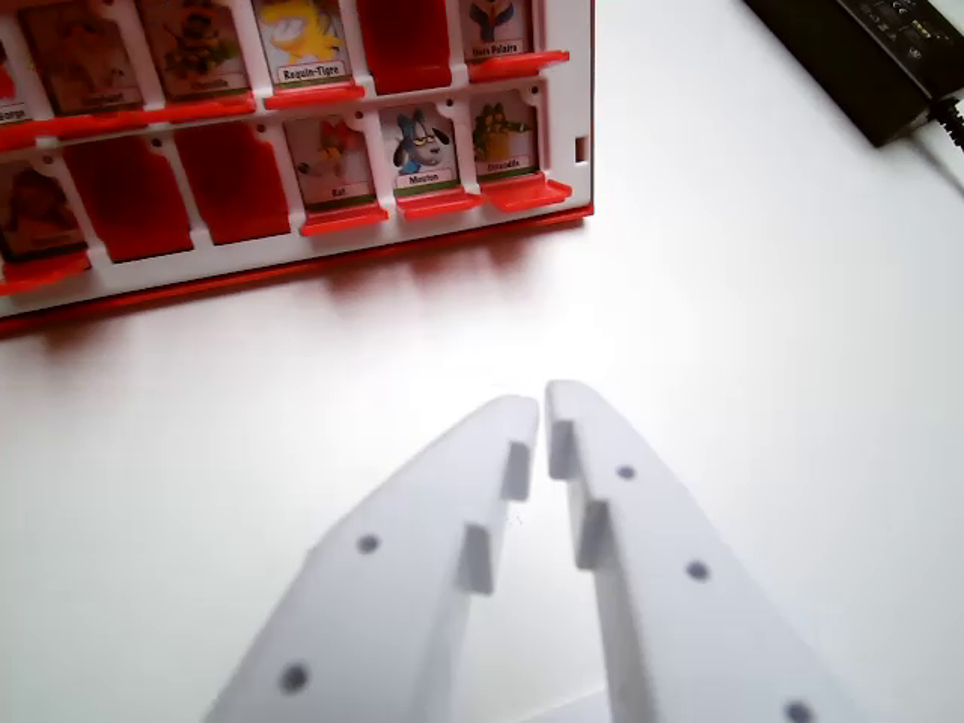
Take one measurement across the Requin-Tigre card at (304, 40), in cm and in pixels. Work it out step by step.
Actual span: about 2.5 cm
Edge pixels: (264, 46), (343, 35)
Span in the image = sqrt((343 - 264)^2 + (46 - 35)^2) = 80 px
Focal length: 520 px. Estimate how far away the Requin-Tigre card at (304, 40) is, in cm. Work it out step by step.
Depth = focal length * actual span / span in the image = 520 * 2.5 / 80 = 16.2 cm
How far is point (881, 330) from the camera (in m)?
0.212
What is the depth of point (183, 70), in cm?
16.0
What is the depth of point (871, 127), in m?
0.250
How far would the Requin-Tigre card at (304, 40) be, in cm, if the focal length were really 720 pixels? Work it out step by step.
Depth = focal length * actual span / span in the image = 720 * 2.5 / 80 = 22.5 cm
